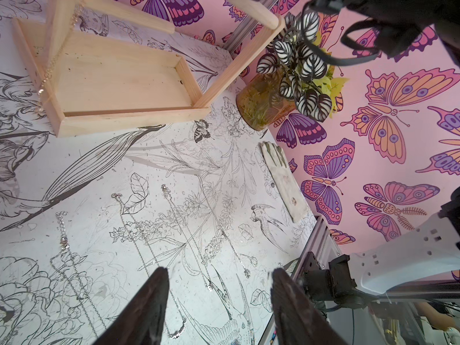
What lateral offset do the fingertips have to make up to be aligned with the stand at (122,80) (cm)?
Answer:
18.8 to the left
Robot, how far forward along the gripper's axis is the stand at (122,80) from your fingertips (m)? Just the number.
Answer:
0.338
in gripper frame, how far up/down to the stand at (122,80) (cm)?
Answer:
6.2 up
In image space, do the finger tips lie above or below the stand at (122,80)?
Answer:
below
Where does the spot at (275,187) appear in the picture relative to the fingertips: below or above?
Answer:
above
